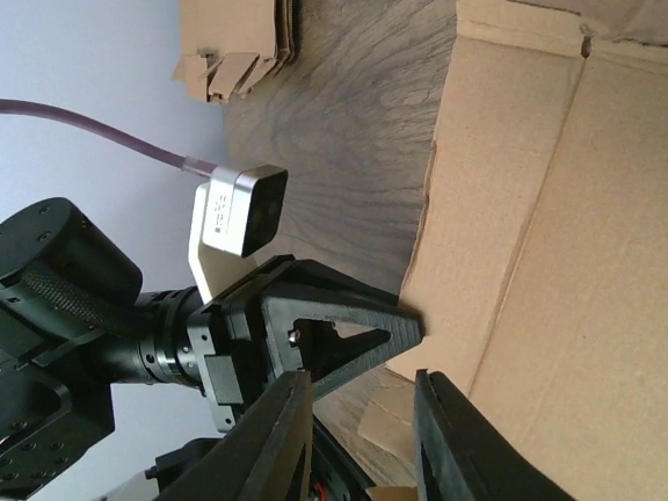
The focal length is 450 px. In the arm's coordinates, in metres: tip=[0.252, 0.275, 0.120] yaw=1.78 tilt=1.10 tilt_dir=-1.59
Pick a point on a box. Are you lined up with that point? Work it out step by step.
Box: at (567, 274)
Where the gripper would land, going straight down: (663, 305)
Offset right in the picture ≈ -0.035 m
Offset up in the picture ≈ 0.000 m
Picture right, in the arm's axes = (cos(yaw), sin(yaw)) = (cos(1.78), sin(1.78)) = (-0.208, 0.978)
Picture up, in the arm's axes = (-sin(yaw), cos(yaw)) = (-0.978, -0.208)
Move = offset right × picture right + offset up × picture up = -0.035 × (-0.208, 0.978) + 0.000 × (-0.978, -0.208) = (0.007, -0.034) m
Goal = tip + move = (0.252, 0.275) + (0.007, -0.034) = (0.259, 0.241) m
Length of the move = √(0.007² + (-0.034)²) = 0.035 m
Lined up (within 0.02 m)? 0.035 ≥ 0.02, so no
